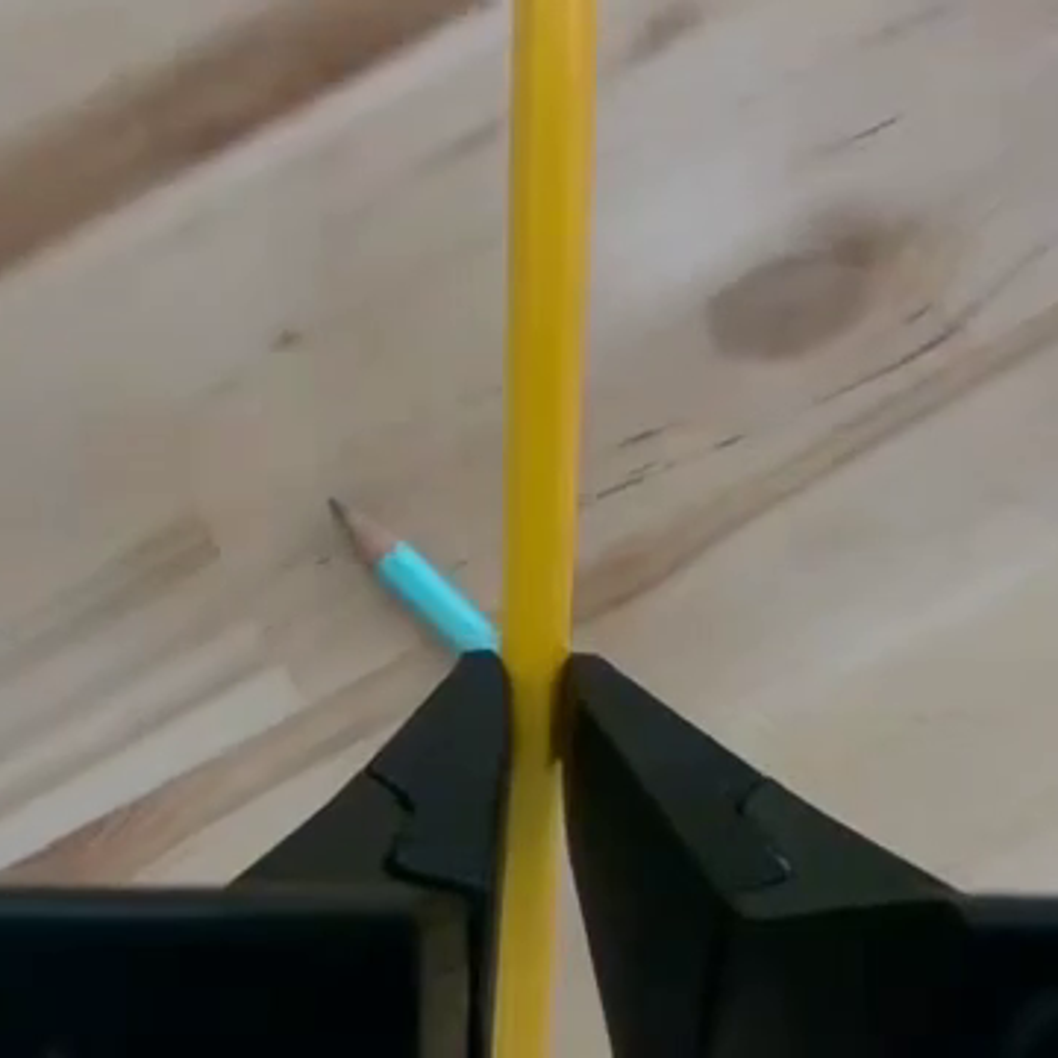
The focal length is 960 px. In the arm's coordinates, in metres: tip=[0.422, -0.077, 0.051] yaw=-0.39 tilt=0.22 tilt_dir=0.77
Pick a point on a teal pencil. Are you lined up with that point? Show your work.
Teal pencil: pixel (418, 586)
Going straight down, the gripper lands at: (492, 596)
Error right in the picture: about -0.013 m
Error up in the picture: about 0.002 m
Picture right, in the arm's axes = (cos(yaw), sin(yaw)) = (cos(-0.39), sin(-0.39)) = (0.925, -0.380)
Picture up, in the arm's axes = (-sin(yaw), cos(yaw)) = (0.380, 0.925)
Move = error right * picture right + error up * picture up = -0.013 * (0.925, -0.380) + 0.002 * (0.380, 0.925) = (-0.011, 0.007) m
Goal = tip + move = (0.422, -0.077) + (-0.011, 0.007) = (0.411, -0.070) m
Distance to move = sqrt((-0.011)^2 + 0.007^2) = 0.013 m
Lined up (within 0.02 m)? 0.013 < 0.02, so yes
